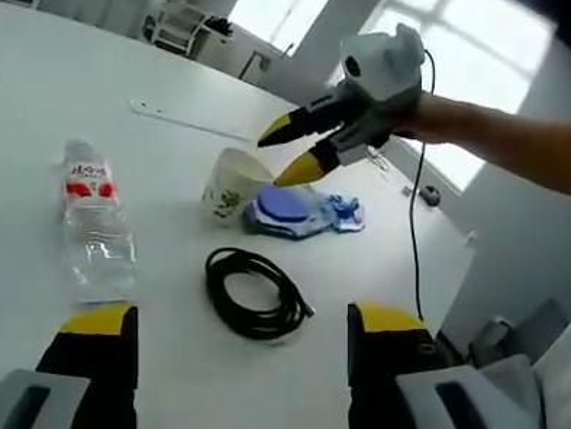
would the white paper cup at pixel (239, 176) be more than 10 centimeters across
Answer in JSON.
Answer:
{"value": false}
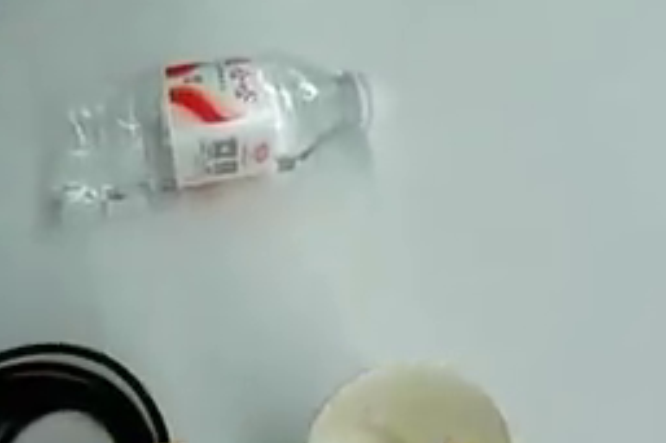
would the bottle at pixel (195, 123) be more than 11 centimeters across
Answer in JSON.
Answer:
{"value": false}
